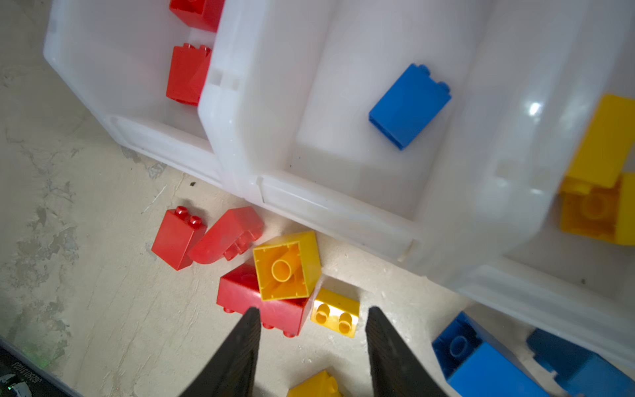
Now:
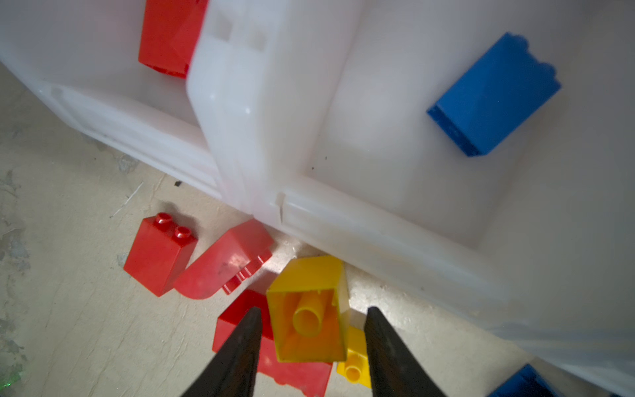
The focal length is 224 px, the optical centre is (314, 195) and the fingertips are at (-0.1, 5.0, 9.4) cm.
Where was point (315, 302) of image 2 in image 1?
[287, 256]
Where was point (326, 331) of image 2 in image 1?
[294, 276]
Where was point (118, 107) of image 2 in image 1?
[153, 128]
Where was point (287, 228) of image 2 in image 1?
[268, 206]
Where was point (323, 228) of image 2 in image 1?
[291, 202]
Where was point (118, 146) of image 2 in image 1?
[151, 155]
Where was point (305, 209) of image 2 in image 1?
[277, 187]
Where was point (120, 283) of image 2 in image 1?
[147, 265]
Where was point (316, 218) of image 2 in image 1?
[284, 193]
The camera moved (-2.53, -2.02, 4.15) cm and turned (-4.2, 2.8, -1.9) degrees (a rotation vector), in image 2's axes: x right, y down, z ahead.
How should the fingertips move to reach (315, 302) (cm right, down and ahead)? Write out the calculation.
Same point in image 1: (287, 256)
Lens distortion: small
Corrected for the turn = (287, 256) rotated by (4.2, -2.8, 1.9) degrees = (275, 238)
Disparity in y = 238 - 302 = -64 px
Pixels from centre = 238 - 195 = 43 px
Depth = (focal length * move down - pixels from centre * move ahead) / disparity = (224 * (-2.02) - 43 * 4.15) / (-64) = (-452.48 - 178.45) / (-64) = -630.93 / (-64) = 9.9 cm
Right of the camera ~ 0.0 cm
Down from the camera ~ 4.4 cm
Offset = (right, down, depth) - fingertips = (0.0, 4.4, 9.9) - (-0.1, 5.0, 9.4) = (0.1, -0.6, 0.5) cm
Between the fingers? maybe
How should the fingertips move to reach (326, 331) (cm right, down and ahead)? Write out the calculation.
Same point in image 1: (294, 276)
Lens distortion: small
Corrected for the turn = (294, 276) rotated by (4.2, -2.8, 1.9) degrees = (281, 257)
Disparity in y = 257 - 331 = -74 px
Pixels from centre = 257 - 195 = 62 px
Depth = (focal length * move down - pixels from centre * move ahead) / disparity = (224 * (-2.02) - 62 * 4.15) / (-74) = (-452.48 - 257.3) / (-74) = -709.78 / (-74) = 9.6 cm
Right of the camera ~ 0.5 cm
Down from the camera ~ 5.5 cm
Offset = (right, down, depth) - fingertips = (0.5, 5.5, 9.6) - (-0.1, 5.0, 9.4) = (0.6, 0.5, 0.2) cm
Between the fingers? yes
